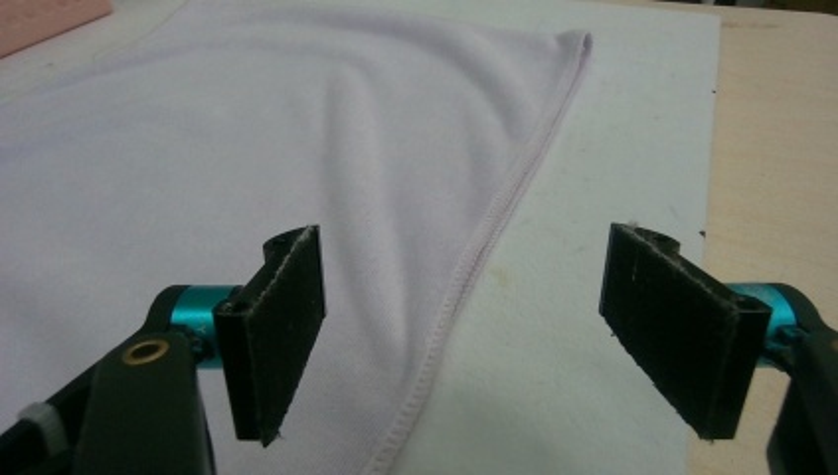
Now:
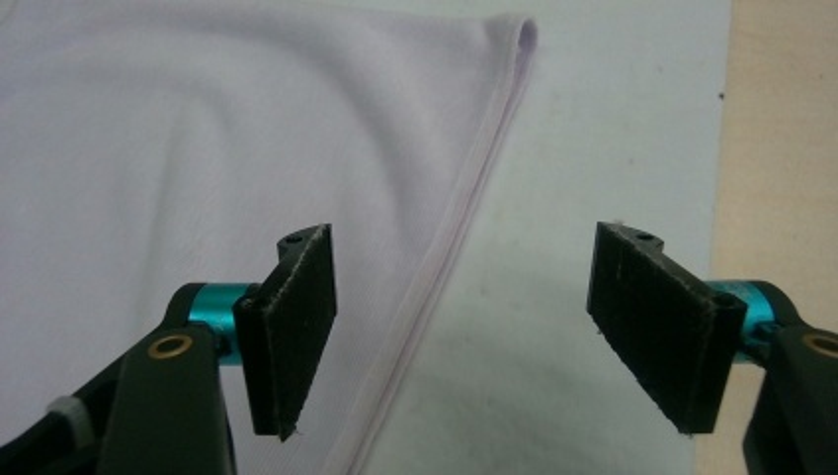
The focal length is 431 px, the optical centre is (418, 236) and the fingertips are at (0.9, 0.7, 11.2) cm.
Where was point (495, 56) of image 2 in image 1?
[564, 53]
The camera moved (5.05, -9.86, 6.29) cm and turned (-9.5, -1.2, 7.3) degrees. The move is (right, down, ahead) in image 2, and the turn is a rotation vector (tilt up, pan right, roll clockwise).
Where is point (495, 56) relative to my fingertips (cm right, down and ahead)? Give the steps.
In image 1: (564, 53)
Lens distortion: small
Without the rotation = (564, 53) rotated by (9.5, 1.2, -7.3) degrees = (557, -61)
Shift in y = -61 - 56 = -117 px
Pixels from centre = -61 - 236 = -297 px
Depth = (focal length * move down - pixels from centre * move ahead) / shift = (431 * (-9.86) - (-297) * 6.29) / (-117) = (-4249.66 - (-1868.13)) / (-117) = -2381.53 / (-117) = 20.4 cm
Right of the camera = (x - centre x) * depth / focal length = (495 - 418) * 20.4 / 431 = 3.6 cm
Down from the camera = (y - centre y) * depth / focal length = (56 - 236) * 20.4 / 431 = -8.5 cm
From the fingertips = (right, down, depth) - fingertips = (3.6, -8.5, 20.4) - (0.9, 0.7, 11.2) = (2.7, -9.2, 9.2) cm
Between the fingers? no
